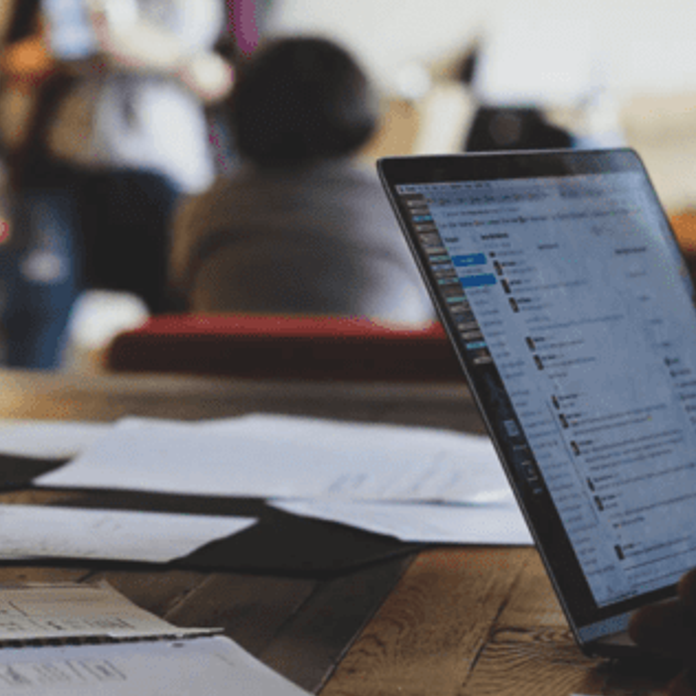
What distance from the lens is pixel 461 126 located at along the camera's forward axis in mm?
5270

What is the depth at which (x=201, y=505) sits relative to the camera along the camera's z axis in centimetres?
119

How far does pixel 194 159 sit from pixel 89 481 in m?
2.45

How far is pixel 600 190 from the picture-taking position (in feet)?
3.16

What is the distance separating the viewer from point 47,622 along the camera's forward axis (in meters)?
0.84

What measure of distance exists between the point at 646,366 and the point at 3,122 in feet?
17.0

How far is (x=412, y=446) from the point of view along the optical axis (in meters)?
1.44

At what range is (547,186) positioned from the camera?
93 centimetres

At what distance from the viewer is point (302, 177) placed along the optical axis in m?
2.61

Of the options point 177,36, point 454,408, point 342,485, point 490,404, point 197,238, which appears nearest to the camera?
point 490,404

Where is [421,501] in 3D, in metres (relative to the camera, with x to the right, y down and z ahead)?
(0.05, 0.10, 1.22)

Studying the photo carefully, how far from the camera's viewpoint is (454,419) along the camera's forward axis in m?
1.61

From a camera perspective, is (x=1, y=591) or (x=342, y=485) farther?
(x=342, y=485)

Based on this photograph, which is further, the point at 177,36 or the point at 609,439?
the point at 177,36

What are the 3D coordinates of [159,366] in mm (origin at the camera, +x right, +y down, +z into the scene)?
(-212, 20, 2026)

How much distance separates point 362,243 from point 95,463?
1280 millimetres

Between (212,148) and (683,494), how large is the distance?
10.7ft

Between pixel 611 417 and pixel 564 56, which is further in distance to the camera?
pixel 564 56

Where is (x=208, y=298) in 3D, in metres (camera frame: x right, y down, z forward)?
(-0.21, -0.07, 2.68)

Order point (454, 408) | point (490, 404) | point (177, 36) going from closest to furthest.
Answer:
1. point (490, 404)
2. point (454, 408)
3. point (177, 36)

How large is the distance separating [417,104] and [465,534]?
4.38m

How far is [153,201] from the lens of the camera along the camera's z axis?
141 inches

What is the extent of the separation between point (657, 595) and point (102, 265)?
9.59 feet
